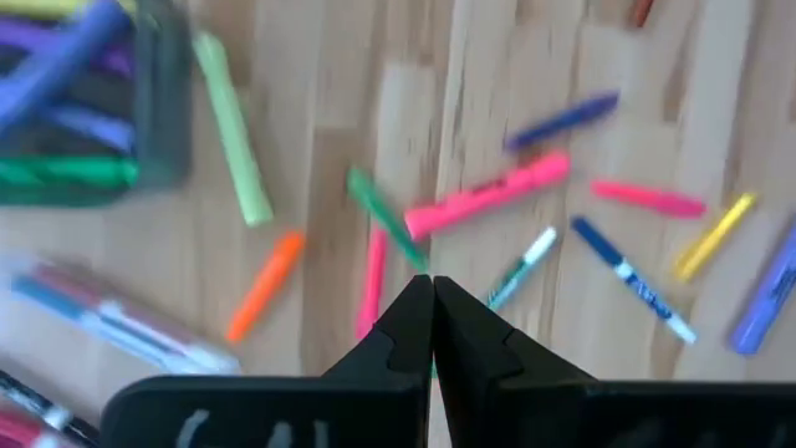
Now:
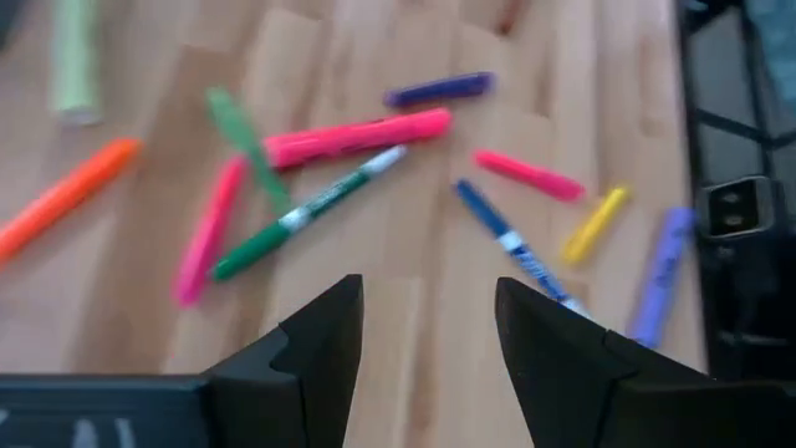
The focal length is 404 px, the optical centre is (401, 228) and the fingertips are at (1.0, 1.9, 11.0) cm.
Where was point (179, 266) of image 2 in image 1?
[352, 328]
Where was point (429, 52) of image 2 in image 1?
[548, 73]
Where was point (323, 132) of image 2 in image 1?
[451, 204]
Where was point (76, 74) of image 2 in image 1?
[250, 191]
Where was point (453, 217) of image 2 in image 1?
[570, 250]
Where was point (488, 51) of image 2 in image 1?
[613, 54]
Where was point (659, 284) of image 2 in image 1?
[770, 296]
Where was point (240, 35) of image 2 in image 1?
[364, 102]
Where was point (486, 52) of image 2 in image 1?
[612, 57]
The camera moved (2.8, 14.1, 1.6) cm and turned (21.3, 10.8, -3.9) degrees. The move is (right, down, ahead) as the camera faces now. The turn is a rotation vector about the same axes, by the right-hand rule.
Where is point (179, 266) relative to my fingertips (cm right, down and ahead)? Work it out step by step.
Match in image 1: (352, 328)
Lens distortion: small
With the camera's turn undone = (352, 328) rotated by (-21.3, -10.8, 3.9) degrees = (239, 516)
Disparity in y = 516 − 266 = 250 px
Pixels from centre = 516 − 228 = 288 px
Depth = (focal length × move down − pixels from centre × move ahead) ÷ disparity = (404 × 14.1 − 288 × 1.6) ÷ 250 = (5696.4 − 460.8) ÷ 250 = 5235.6 ÷ 250 = 20.9 cm
Right of the camera = (x − centre x) × depth ÷ focal length = (179 − 401) × 20.9 ÷ 404 = -11.5 cm
Down from the camera = (y − centre y) × depth ÷ focal length = (266 − 228) × 20.9 ÷ 404 = 2.0 cm
From the fingertips = (right, down, depth) − fingertips = (-11.5, 2.0, 20.9) − (1.0, 1.9, 11.0) = (-12.5, 0.1, 9.9) cm
Would closing now pinch that exact spot? no
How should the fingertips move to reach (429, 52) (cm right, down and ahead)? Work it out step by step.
Match in image 1: (548, 73)
Lens distortion: small
With the camera's turn undone = (548, 73) rotated by (-21.3, -10.8, 3.9) degrees = (464, 240)
Disparity in y = 240 − 52 = 188 px
Pixels from centre = 240 − 228 = 12 px
Depth = (focal length × move down − pixels from centre × move ahead) ÷ disparity = (404 × 14.1 − 12 × 1.6) ÷ 188 = (5696.4 − 19.2) ÷ 188 = 5677.2 ÷ 188 = 30.2 cm
Right of the camera = (x − centre x) × depth ÷ focal length = (429 − 401) × 30.2 ÷ 404 = 2.1 cm
Down from the camera = (y − centre y) × depth ÷ focal length = (52 − 228) × 30.2 ÷ 404 = -13.2 cm
From the fingertips = (right, down, depth) − fingertips = (2.1, -13.2, 30.2) − (1.0, 1.9, 11.0) = (1.1, -15.1, 19.2) cm
Would closing now pinch that exact spot? no
